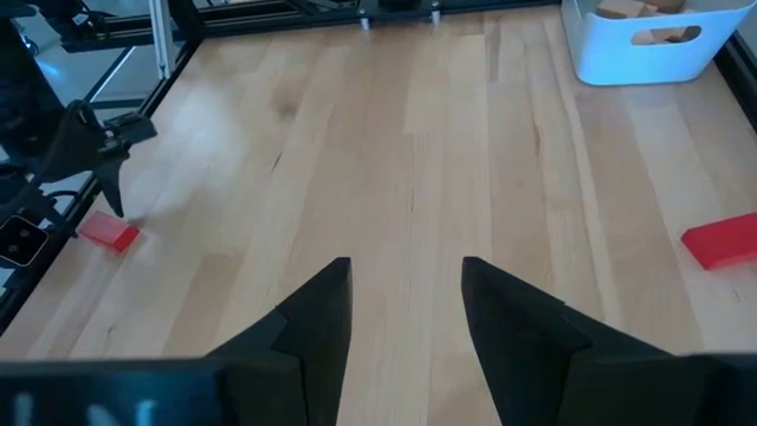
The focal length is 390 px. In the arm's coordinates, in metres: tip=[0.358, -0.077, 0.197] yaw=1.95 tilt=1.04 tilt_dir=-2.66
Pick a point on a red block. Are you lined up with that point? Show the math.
Red block: at (722, 243)
Going straight down, the gripper lands at: (442, 417)
Error right in the picture ≈ 0.224 m
Error up in the picture ≈ 0.109 m
Picture right, in the arm's axes = (cos(yaw), sin(yaw)) = (cos(1.95), sin(1.95)) = (-0.370, 0.929)
Picture up, in the arm's axes = (-sin(yaw), cos(yaw)) = (-0.929, -0.370)
Move = error right · picture right + error up · picture up = 0.224 · (-0.370, 0.929) + 0.109 · (-0.929, -0.370) = (-0.184, 0.168) m
New position = tip + move = (0.358, -0.077) + (-0.184, 0.168) = (0.174, 0.091) m
Length of the move = √((-0.184)² + 0.168²) = 0.249 m
Lined up (within 0.02 m)? 0.249 ≥ 0.02, so no
